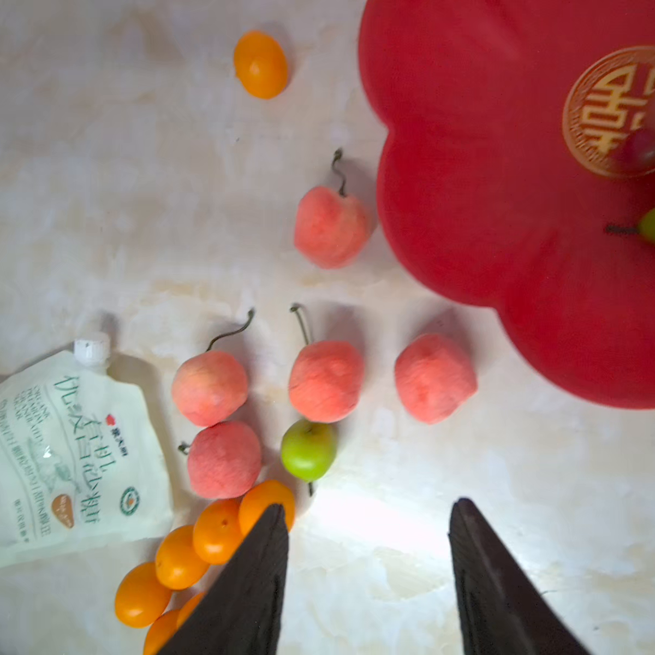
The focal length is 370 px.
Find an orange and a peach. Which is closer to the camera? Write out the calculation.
Orange: pixel (260, 62), depth ≈ 21.1 cm
Peach: pixel (435, 376), depth ≈ 17.1 cm
Comparison: 17.1 < 21.1
Answer: peach
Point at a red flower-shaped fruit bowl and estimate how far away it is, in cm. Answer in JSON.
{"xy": [497, 83], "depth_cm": 19.6}
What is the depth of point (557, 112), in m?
0.190
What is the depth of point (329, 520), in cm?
22.6
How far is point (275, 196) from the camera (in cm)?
23.8
